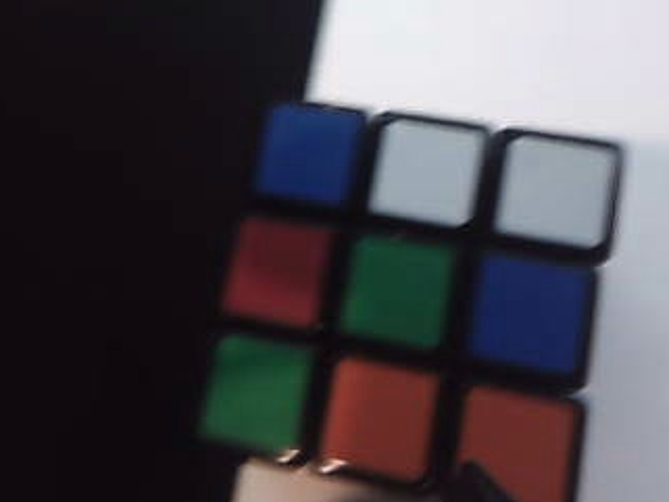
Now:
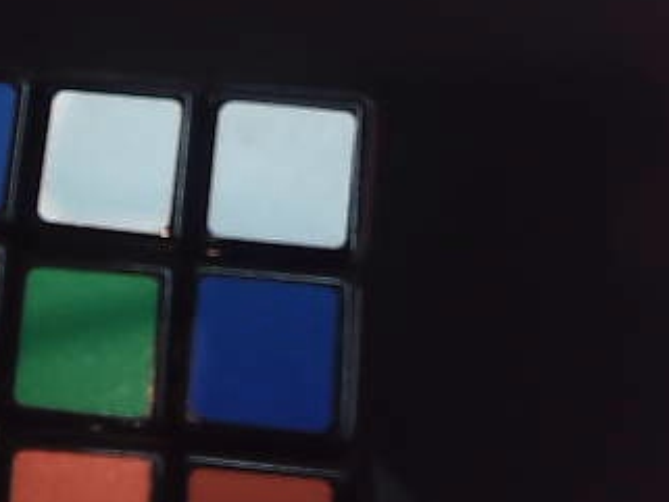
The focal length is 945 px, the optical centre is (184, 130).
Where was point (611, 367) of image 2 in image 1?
[26, 297]
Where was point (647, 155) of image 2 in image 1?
[10, 107]
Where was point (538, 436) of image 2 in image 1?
out of view
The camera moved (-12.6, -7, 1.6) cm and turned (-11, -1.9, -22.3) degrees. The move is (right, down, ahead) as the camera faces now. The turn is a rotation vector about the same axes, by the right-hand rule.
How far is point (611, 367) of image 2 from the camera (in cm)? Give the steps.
Match in image 1: (26, 297)
Lens distortion: small
Without the rotation = (26, 297) rotated by (11, 1.9, 22.3) degrees = (43, 53)
Shift in x = 43 − 611 = -568 px
Pixels from centre = 43 − 184 = -141 px
Depth = (focal length × move right − pixels from centre × move ahead) / shift = (945 × (-12.6) − (-141) × 1.6) / (-568) = (-11907 − (-225.6)) / (-568) = -11681.4 / (-568) = 20.6 cm
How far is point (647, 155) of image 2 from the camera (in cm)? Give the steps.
Match in image 1: (10, 107)
Lens distortion: small
Without the rotation = (10, 107) rotated by (11, 1.9, 22.3) degrees = (95, -133)
Shift in x = 95 − 647 = -552 px
Pixels from centre = 95 − 184 = -89 px
Depth = (focal length × move right − pixels from centre × move ahead) / shift = (945 × (-12.6) − (-89) × 1.6) / (-552) = (-11907 − (-142.4)) / (-552) = -11764.6 / (-552) = 21.3 cm
